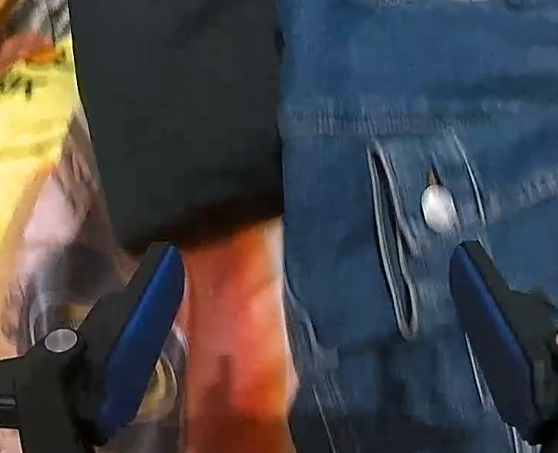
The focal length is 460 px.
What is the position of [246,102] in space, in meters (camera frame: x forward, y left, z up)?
(0.251, 0.018, 0.069)

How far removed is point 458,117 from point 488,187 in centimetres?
4.0

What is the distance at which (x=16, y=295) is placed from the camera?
0.836 ft

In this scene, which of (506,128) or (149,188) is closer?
(506,128)

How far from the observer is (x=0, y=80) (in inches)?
12.15

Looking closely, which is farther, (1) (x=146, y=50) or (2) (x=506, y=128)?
(1) (x=146, y=50)

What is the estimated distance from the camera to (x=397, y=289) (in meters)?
0.211

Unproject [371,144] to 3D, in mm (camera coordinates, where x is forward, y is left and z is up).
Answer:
(215, -44, 39)

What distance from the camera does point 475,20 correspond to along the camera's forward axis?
23.4 centimetres

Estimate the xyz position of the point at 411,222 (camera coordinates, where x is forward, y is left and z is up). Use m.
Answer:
(0.213, -0.062, 0.001)

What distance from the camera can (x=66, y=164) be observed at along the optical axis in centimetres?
28.2

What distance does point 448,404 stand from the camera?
20.7cm

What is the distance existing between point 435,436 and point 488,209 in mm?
118

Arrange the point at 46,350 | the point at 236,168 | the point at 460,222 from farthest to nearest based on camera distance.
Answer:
1. the point at 236,168
2. the point at 460,222
3. the point at 46,350

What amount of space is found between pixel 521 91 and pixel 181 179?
0.652ft

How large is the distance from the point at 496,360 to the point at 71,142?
290 mm

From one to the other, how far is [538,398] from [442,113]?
0.182 metres

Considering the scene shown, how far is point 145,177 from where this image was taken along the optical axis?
260 millimetres

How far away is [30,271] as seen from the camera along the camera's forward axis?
0.847 feet

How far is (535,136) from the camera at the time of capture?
21.9cm

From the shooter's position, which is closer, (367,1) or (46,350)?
(46,350)

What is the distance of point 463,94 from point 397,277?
10.4 cm

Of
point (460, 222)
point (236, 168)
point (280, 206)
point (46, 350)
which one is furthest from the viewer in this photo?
point (280, 206)
